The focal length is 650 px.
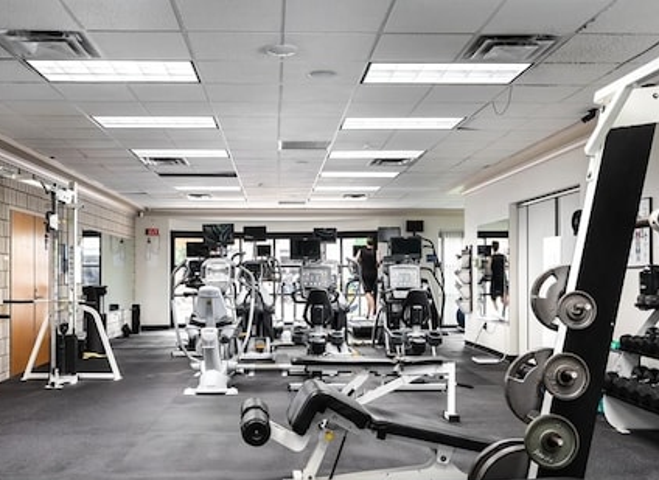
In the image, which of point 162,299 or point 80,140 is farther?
point 162,299

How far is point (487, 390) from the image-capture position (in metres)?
6.53

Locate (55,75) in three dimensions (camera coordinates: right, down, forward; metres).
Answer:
(-1.98, -1.19, 4.85)

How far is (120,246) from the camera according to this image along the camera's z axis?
43.4 ft

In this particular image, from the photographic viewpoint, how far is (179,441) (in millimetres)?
4536

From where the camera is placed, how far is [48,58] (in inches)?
174

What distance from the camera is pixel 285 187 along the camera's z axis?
1062 centimetres

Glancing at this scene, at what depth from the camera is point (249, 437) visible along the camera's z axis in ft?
9.27

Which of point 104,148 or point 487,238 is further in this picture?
point 487,238

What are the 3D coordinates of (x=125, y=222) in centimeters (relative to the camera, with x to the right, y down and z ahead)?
(-410, -34, 1329)

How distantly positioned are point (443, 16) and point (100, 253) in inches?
374

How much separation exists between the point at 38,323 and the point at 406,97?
5.69 meters

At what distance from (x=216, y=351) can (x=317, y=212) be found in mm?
7943

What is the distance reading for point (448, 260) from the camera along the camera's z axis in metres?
14.2

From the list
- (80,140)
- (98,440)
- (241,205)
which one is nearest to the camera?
(98,440)

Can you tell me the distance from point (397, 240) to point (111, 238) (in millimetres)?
6275

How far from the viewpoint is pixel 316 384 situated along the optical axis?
3079mm

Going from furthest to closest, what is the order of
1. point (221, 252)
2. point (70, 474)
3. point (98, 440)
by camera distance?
1. point (221, 252)
2. point (98, 440)
3. point (70, 474)

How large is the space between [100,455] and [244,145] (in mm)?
3963

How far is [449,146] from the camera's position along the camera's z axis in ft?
24.1

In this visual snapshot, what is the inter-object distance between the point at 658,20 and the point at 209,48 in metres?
2.74

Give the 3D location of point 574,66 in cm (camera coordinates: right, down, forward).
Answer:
(173, -123, 453)

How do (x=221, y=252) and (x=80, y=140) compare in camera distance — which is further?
(x=221, y=252)
